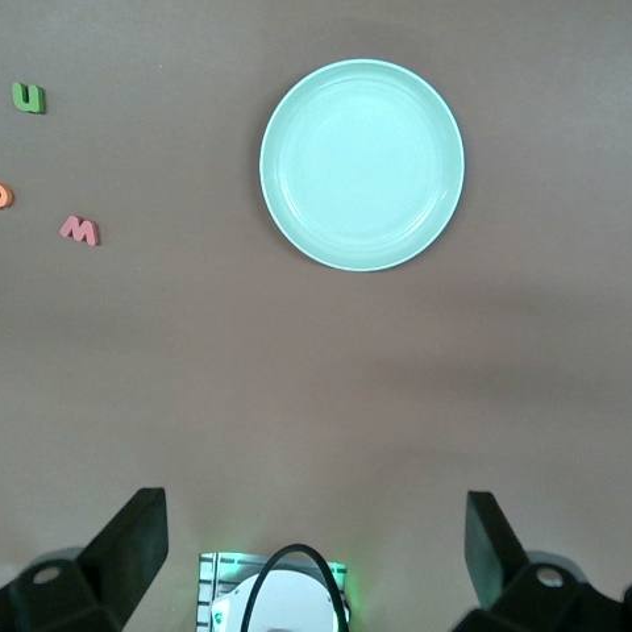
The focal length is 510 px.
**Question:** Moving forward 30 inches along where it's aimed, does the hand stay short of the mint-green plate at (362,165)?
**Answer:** No

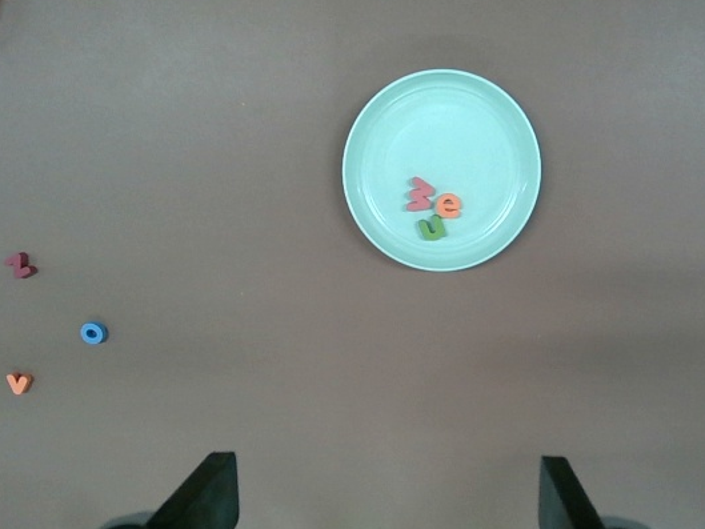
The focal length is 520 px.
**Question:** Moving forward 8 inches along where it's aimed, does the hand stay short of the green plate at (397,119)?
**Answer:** Yes

